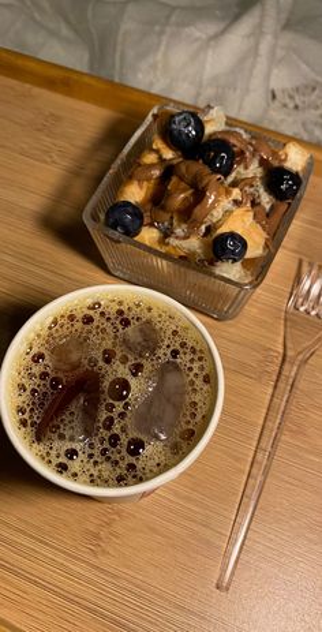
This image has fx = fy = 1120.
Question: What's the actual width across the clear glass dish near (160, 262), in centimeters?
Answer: ~7.7 cm

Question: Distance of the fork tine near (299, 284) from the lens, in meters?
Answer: ~0.471 m

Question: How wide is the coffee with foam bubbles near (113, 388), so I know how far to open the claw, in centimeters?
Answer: ~7.3 cm

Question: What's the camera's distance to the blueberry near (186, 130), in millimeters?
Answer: ~466 mm

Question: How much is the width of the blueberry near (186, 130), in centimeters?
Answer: ~1.5 cm

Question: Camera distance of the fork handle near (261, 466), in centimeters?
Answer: ~42.8 cm

